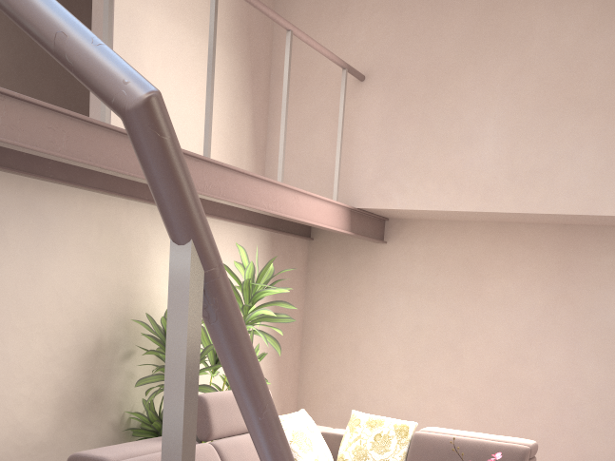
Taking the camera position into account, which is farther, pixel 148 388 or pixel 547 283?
pixel 547 283

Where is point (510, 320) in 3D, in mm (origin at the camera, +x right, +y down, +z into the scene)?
(1640, 708, 6954)

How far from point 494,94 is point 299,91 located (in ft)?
5.12

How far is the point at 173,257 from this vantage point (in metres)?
1.05

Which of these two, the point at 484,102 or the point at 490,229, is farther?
the point at 490,229

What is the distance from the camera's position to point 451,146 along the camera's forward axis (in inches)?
261

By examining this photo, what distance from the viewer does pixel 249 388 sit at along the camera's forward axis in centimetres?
117

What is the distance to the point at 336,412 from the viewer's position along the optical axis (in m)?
7.54

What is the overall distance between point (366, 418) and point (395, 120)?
7.62ft

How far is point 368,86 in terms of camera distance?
6973mm

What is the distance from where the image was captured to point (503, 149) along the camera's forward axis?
646 centimetres

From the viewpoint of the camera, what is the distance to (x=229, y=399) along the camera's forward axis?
4.91 meters

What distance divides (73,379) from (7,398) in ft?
1.71

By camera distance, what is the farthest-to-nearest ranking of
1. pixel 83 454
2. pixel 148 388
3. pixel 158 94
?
pixel 148 388
pixel 83 454
pixel 158 94

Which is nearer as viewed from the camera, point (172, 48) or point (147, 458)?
point (147, 458)

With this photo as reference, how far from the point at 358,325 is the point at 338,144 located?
1676 millimetres

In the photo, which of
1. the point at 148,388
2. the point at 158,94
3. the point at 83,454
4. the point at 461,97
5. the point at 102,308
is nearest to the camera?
the point at 158,94

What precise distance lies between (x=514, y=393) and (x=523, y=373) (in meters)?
0.18

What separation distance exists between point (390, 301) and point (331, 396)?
3.27 ft

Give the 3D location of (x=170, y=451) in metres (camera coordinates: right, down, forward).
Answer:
(-0.17, 0.27, 1.03)

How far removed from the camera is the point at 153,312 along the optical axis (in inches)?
228

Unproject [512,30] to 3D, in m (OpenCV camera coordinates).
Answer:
(1.44, -1.35, 6.53)

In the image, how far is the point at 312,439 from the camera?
18.0ft
